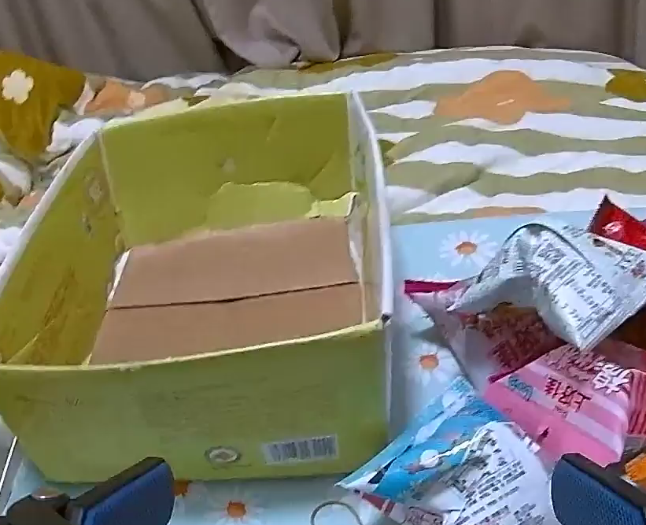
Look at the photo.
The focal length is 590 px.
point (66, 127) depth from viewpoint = 47 inches
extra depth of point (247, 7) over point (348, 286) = 37 inches
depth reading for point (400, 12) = 58 inches
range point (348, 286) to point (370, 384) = 8 inches
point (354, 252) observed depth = 20 inches
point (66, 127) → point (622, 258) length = 46 inches
